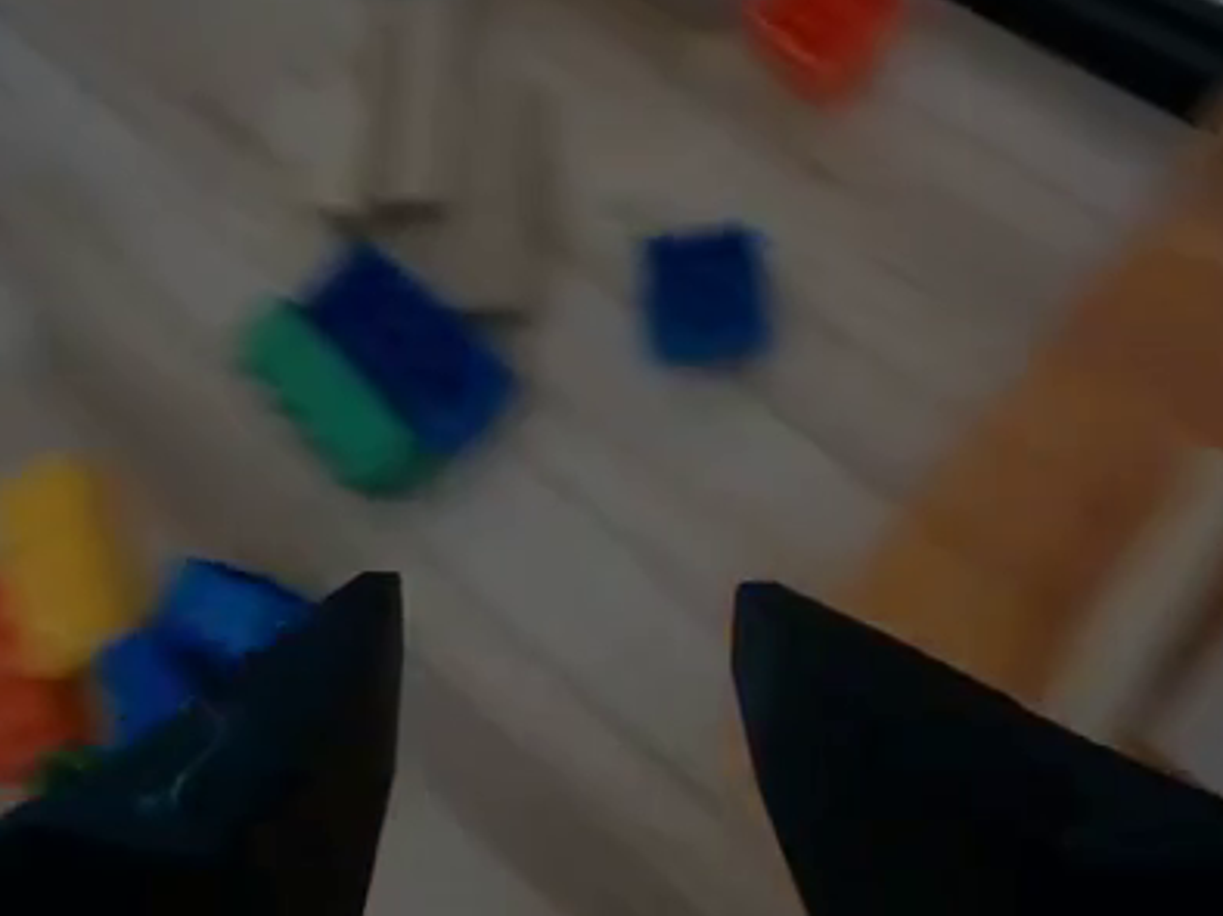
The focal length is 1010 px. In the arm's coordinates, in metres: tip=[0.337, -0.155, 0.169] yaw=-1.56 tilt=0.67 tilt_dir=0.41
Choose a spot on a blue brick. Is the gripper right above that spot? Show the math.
Blue brick: at (401, 336)
Going straight down, the gripper lands at: (714, 660)
Error right in the picture ~ -0.081 m
Error up in the picture ~ 0.090 m
Picture right, in the arm's axes = (cos(yaw), sin(yaw)) = (cos(-1.56), sin(-1.56)) = (0.011, -1.000)
Picture up, in the arm's axes = (-sin(yaw), cos(yaw)) = (1.000, 0.011)
Move = error right * picture right + error up * picture up = -0.081 * (0.011, -1.000) + 0.090 * (1.000, 0.011) = (0.089, 0.082) m
New position = tip + move = (0.337, -0.155) + (0.089, 0.082) = (0.426, -0.073) m
Length of the move = sqrt(0.089**2 + 0.082**2) = 0.121 m
Lined up (within 0.02 m)? 0.121 >= 0.02, so no
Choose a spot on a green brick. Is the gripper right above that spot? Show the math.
Green brick: at (333, 405)
Going straight down, the gripper lands at: (714, 660)
Error right in the picture ~ -0.098 m
Error up in the picture ~ 0.069 m
Picture right, in the arm's axes = (cos(yaw), sin(yaw)) = (cos(-1.56), sin(-1.56)) = (0.011, -1.000)
Picture up, in the arm's axes = (-sin(yaw), cos(yaw)) = (1.000, 0.011)
Move = error right * picture right + error up * picture up = -0.098 * (0.011, -1.000) + 0.069 * (1.000, 0.011) = (0.068, 0.099) m
New position = tip + move = (0.337, -0.155) + (0.068, 0.099) = (0.405, -0.056) m
Length of the move = sqrt(0.068**2 + 0.099**2) = 0.120 m
Lined up (within 0.02 m)? 0.120 >= 0.02, so no
